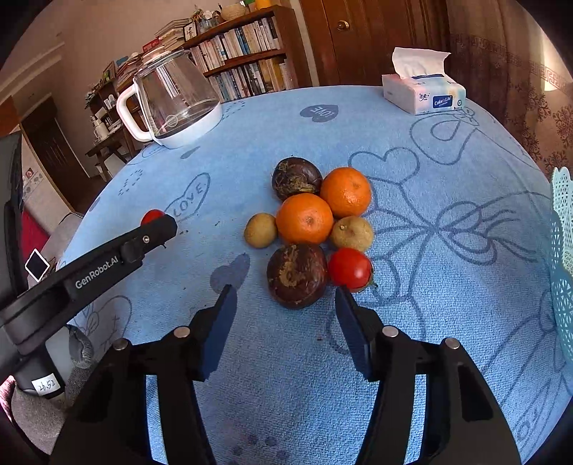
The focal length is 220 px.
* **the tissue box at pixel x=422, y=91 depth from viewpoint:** 8.6 inches
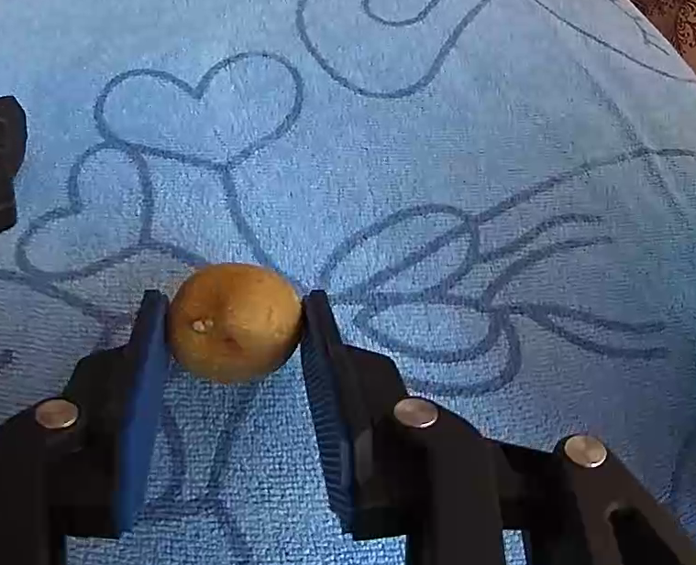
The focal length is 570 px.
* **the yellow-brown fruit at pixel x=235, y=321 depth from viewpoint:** 4.3 inches
